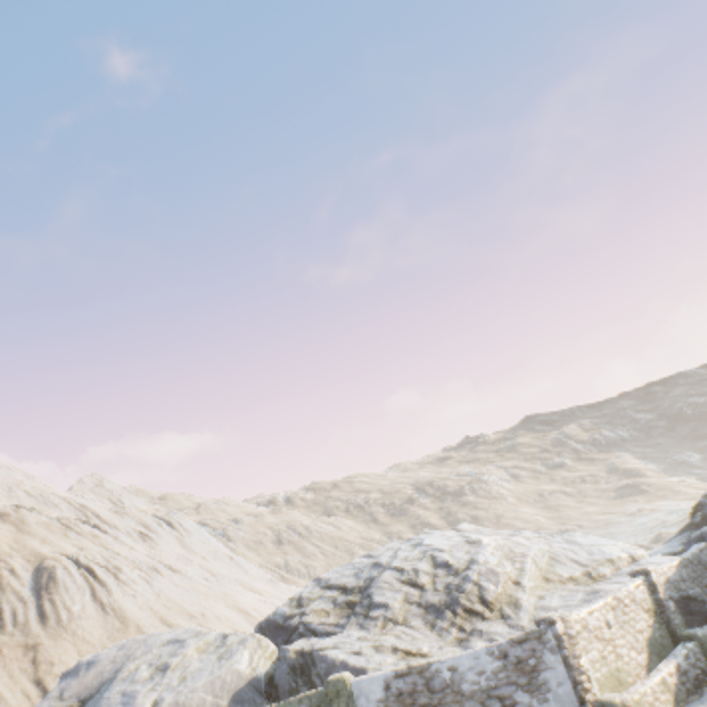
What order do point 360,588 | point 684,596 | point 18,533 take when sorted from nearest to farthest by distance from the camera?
point 684,596 < point 360,588 < point 18,533

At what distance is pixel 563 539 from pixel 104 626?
104ft

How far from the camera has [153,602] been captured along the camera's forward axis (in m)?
48.6

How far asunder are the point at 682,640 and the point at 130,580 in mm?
43724

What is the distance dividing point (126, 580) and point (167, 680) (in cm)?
3265

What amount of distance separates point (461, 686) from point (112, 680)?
14024 mm

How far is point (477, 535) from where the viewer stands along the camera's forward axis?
31565mm

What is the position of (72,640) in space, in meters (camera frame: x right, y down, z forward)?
(-19.12, 19.73, 40.60)

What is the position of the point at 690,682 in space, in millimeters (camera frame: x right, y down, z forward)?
(9388, 9396, 17865)

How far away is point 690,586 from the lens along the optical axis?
22.4 meters

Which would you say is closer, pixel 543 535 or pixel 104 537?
pixel 543 535

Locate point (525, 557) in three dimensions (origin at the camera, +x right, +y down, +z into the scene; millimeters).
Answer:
(7487, 9251, 28052)

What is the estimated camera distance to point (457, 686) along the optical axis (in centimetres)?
1625

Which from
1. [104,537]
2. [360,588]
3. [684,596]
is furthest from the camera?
[104,537]

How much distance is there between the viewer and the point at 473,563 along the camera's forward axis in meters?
26.4

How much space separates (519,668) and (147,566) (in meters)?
48.8

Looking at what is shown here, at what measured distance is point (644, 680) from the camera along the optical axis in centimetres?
1682

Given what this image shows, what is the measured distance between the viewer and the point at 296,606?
26.8 meters

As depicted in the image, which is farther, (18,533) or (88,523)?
(88,523)

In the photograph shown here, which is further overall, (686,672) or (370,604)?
(370,604)

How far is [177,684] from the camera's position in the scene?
20.4 metres

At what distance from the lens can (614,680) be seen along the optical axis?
55.6 feet

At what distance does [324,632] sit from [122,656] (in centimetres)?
858
